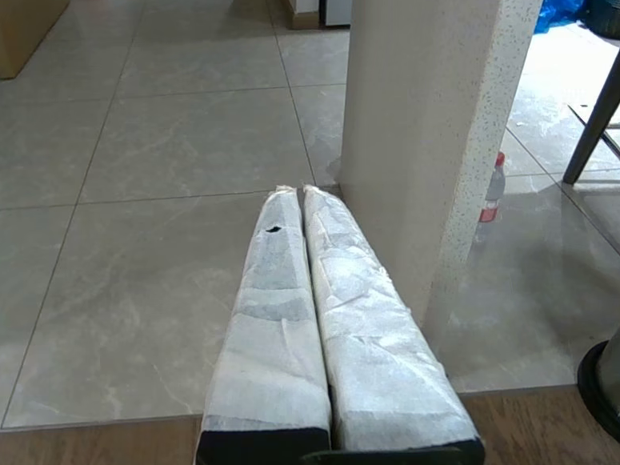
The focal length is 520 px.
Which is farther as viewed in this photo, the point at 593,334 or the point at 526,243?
the point at 526,243

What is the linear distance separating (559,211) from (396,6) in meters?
0.739

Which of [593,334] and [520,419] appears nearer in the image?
[520,419]

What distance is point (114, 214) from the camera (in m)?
1.221

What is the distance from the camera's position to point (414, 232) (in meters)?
0.786

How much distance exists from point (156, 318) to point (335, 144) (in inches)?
30.00

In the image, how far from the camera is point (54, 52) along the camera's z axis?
2016mm

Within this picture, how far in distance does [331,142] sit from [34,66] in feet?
4.132

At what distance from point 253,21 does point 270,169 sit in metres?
1.223

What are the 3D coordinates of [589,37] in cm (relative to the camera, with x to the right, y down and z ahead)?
(110.5, -78.1, 220.1)

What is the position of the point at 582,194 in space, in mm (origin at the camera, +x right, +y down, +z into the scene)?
(657, -94, 1345)

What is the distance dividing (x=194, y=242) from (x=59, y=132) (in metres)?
0.705

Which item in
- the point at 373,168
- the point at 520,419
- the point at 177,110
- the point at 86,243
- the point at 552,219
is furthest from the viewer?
the point at 177,110

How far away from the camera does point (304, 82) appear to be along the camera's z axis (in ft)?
5.953

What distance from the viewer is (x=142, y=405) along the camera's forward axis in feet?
2.747

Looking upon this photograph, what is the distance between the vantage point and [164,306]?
100.4 centimetres

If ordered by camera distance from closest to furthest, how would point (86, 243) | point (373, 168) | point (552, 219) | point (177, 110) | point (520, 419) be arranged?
1. point (520, 419)
2. point (373, 168)
3. point (86, 243)
4. point (552, 219)
5. point (177, 110)

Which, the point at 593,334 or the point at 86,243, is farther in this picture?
the point at 86,243

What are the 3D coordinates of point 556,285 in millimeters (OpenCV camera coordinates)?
(489, 106, 1103)

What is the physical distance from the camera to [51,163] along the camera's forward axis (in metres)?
1.387

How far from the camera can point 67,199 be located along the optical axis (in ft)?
4.130

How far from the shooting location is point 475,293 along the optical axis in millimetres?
1072

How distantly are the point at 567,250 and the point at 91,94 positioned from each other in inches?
59.06
